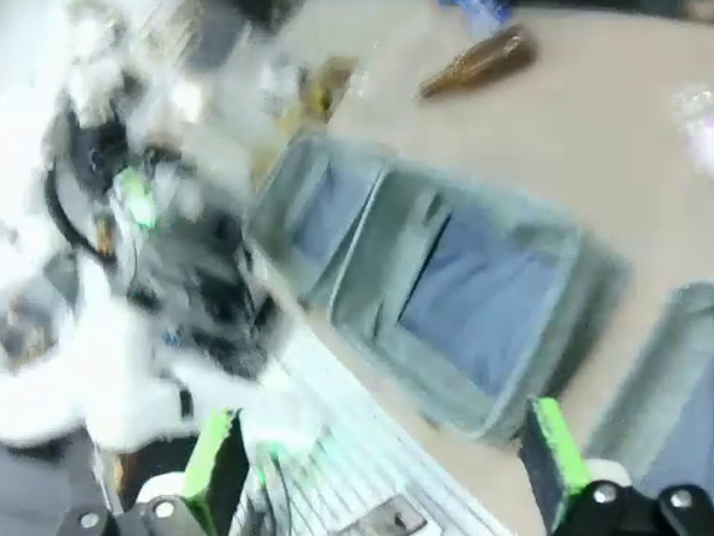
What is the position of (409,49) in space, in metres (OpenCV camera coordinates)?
(0.096, -0.404, 0.919)

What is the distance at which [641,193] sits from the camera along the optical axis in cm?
49.4

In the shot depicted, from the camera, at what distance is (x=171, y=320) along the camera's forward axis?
231.3 centimetres

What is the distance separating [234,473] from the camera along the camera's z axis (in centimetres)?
13.0

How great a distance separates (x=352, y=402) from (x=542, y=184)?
49.5 cm

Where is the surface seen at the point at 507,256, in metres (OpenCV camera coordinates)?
(0.172, -0.013, 0.591)

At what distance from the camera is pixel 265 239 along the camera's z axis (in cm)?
93.0

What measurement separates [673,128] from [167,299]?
224.5cm

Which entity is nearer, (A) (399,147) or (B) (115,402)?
(B) (115,402)

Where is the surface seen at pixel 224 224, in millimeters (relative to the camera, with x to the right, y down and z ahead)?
(-662, -216, 2583)

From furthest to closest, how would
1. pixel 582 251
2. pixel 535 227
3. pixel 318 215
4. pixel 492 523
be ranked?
1. pixel 318 215
2. pixel 492 523
3. pixel 535 227
4. pixel 582 251

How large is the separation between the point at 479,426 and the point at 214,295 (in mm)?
2085

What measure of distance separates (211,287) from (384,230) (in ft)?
6.257

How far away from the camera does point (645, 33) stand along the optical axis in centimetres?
54.9

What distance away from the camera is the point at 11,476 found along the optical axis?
3.159 metres

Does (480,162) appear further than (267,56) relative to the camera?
No

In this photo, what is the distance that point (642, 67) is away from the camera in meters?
0.538

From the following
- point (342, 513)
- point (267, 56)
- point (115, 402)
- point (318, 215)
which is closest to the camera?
point (115, 402)

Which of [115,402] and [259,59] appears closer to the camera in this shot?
[115,402]

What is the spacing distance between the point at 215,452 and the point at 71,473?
14.920 feet

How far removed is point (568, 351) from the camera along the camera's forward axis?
1.632 feet

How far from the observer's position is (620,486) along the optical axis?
0.095 metres

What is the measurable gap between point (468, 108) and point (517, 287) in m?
0.310
